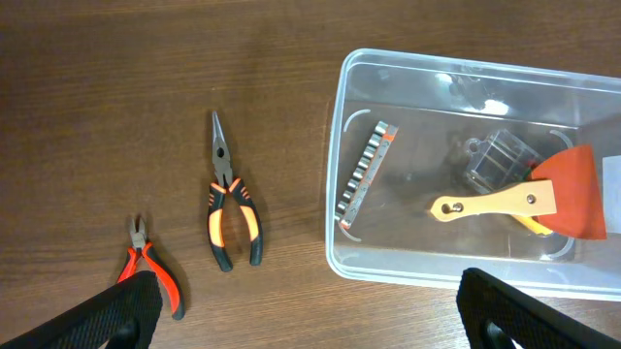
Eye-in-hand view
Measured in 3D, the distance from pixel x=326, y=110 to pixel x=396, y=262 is 18 cm.
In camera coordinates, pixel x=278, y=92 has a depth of 35 cm.
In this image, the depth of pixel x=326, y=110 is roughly 35 cm.
